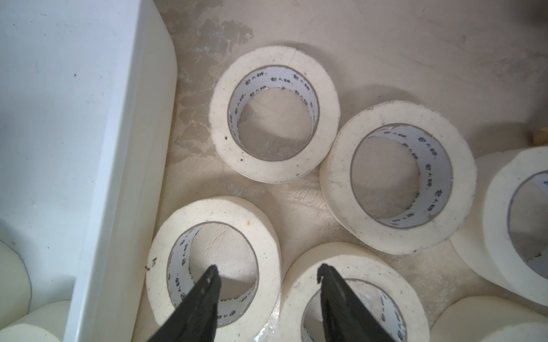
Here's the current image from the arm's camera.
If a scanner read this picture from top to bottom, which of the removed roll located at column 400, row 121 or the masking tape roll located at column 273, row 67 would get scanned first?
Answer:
the masking tape roll
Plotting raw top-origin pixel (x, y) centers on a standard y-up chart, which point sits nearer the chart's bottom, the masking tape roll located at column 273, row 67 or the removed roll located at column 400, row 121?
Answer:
the masking tape roll
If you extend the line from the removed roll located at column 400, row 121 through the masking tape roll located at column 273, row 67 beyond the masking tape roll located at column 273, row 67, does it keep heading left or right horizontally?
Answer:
left
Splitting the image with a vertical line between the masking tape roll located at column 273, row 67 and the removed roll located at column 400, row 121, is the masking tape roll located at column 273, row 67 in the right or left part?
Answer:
left
